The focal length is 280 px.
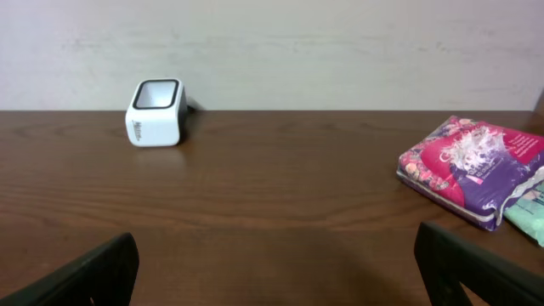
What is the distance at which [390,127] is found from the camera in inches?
21.62

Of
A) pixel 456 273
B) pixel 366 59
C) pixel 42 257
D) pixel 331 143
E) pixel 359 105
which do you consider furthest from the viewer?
pixel 359 105

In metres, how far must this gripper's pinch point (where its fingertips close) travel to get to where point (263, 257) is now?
0.206

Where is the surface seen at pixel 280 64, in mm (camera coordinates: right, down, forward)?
(23, -178, 561)

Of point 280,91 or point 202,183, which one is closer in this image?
point 202,183

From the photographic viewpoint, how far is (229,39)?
538 mm

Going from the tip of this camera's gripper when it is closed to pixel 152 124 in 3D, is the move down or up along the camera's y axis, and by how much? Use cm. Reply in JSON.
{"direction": "up", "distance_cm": 8.0}

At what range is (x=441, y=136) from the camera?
363mm

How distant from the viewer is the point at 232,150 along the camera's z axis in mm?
472

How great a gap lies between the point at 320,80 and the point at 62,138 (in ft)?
1.691

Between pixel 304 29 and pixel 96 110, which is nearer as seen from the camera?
pixel 304 29

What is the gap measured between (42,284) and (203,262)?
23.2 cm

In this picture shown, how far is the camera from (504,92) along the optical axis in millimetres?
578

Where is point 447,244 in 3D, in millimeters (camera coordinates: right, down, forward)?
(51, 26, 78)

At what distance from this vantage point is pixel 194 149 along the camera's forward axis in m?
0.476

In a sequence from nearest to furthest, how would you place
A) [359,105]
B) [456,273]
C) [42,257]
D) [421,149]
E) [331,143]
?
[456,273]
[42,257]
[421,149]
[331,143]
[359,105]

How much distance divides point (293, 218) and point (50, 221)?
29.5cm

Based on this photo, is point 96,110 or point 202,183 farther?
point 96,110

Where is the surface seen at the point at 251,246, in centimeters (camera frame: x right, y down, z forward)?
(-2.0, 10.3, 29.8)

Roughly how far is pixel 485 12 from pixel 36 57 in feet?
2.898

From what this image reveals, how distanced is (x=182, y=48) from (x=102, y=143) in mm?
236

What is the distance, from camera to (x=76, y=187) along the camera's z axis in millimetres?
388

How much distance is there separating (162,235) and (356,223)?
0.225 metres

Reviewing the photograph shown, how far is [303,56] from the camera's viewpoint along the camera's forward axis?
552mm

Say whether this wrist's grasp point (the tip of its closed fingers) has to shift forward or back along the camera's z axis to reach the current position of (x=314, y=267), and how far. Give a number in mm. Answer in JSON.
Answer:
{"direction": "forward", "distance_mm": 181}

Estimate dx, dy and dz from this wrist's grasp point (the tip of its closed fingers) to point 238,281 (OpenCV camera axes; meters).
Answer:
(-0.030, 0.089, 0.168)

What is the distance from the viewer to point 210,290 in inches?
10.06
